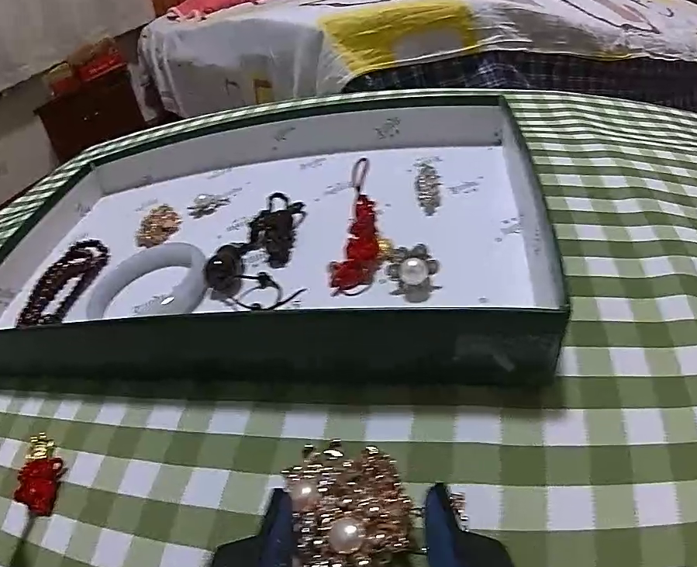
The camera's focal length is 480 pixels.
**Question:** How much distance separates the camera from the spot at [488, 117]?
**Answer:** Close to 29.4 centimetres.

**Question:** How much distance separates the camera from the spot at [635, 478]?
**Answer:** Close to 11.7 centimetres.

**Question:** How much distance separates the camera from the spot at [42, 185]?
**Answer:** Close to 55.1 centimetres.

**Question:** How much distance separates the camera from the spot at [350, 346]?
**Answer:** Close to 15.2 centimetres.

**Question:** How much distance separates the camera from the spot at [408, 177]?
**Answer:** Close to 28.1 centimetres.

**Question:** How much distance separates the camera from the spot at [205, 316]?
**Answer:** Close to 15.2 centimetres.

